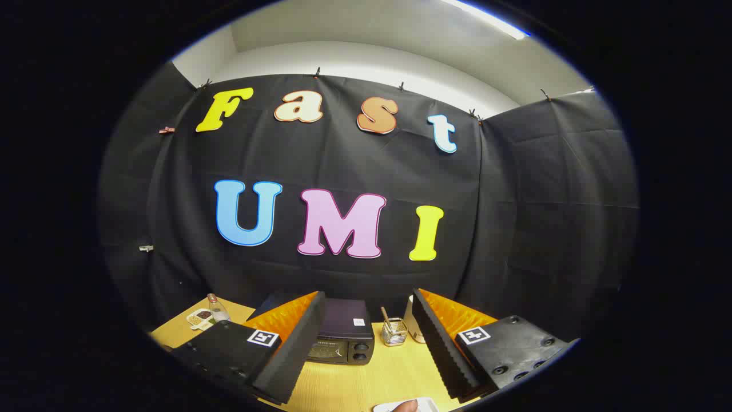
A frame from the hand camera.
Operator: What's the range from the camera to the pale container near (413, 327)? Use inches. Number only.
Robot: 23.5
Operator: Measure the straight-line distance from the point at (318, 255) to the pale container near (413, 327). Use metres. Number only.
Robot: 0.527
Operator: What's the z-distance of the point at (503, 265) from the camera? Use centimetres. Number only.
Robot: 79.4
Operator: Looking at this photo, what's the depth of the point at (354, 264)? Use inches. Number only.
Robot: 31.4
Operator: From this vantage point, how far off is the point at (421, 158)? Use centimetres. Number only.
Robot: 93.2
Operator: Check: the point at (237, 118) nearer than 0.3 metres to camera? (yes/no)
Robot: no
